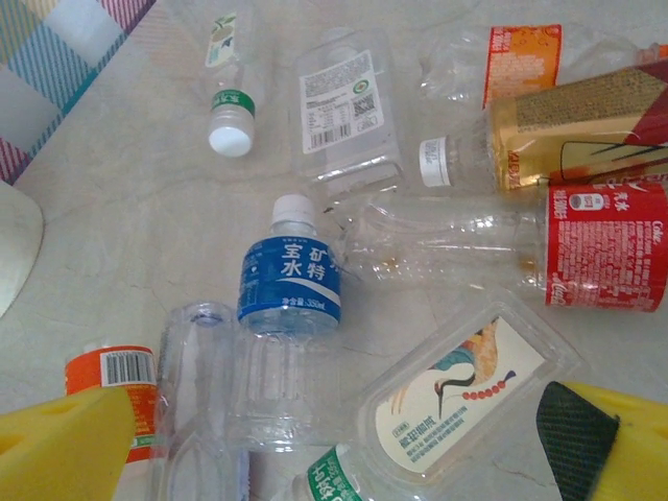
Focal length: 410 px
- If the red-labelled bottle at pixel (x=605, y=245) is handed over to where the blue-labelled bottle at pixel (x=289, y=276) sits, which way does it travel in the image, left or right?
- left
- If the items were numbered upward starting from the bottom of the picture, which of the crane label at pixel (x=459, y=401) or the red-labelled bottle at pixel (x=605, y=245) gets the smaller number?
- the crane label
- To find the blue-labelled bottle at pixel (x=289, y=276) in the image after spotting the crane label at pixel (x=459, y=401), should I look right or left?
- left
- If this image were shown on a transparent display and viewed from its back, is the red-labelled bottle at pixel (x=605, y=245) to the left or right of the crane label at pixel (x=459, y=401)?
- left
